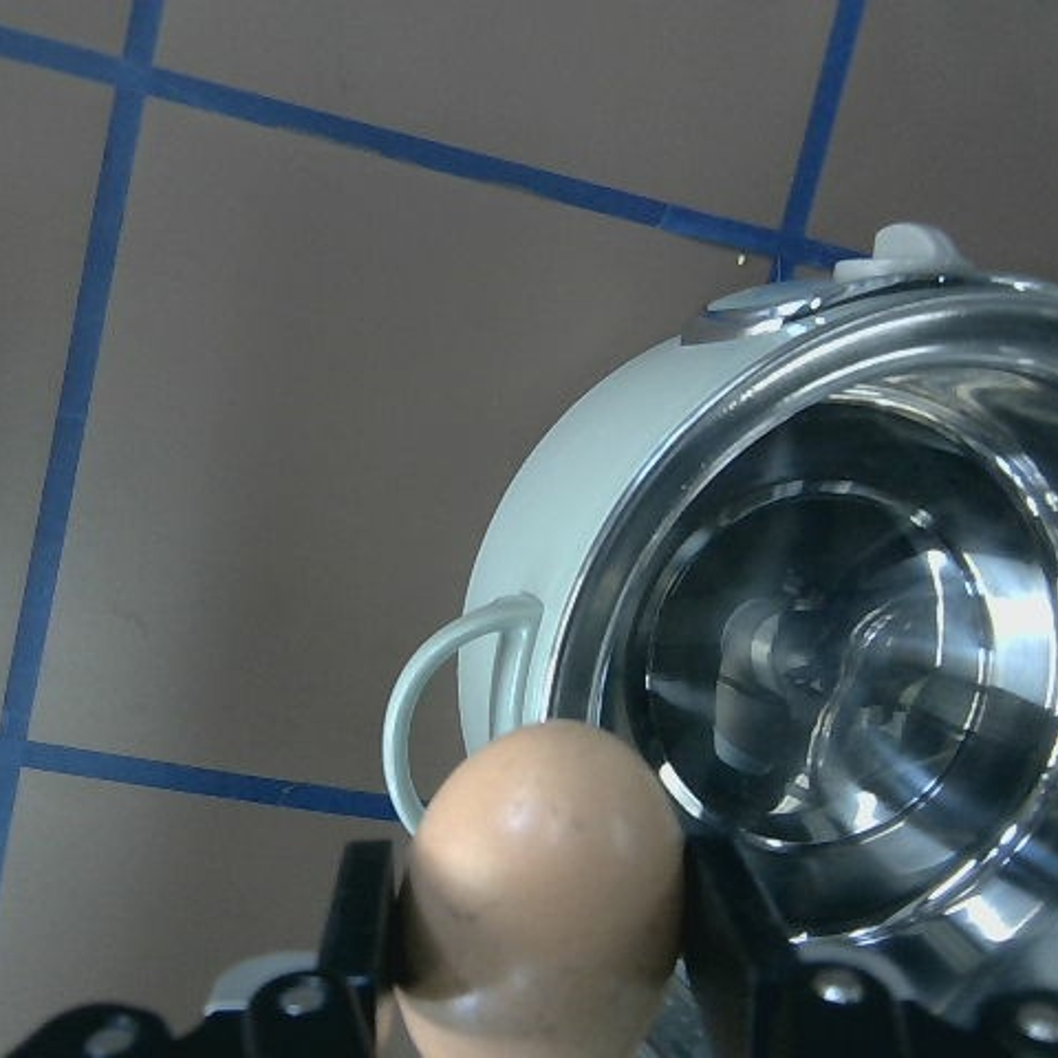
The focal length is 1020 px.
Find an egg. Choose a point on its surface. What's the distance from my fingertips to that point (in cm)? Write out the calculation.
Where the fingertips would meet: at (536, 898), depth ~ 16.0 cm
Egg: at (543, 882), depth ~ 13.4 cm
Forward = object depth - fingertip depth = 13.4 - 16.0 = -2.6 cm
Right of the fingertips ~ -0.1 cm
Down from the fingertips ~ -1.2 cm
Distance = sqrt(forward**2 + right**2 + down**2) = sqrt((-2.6)**2 + (-0.1)**2 + (-1.2)**2) = 2.9 cm
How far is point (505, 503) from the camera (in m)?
0.351
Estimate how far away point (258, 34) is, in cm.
35.3
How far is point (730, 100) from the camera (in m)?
0.380
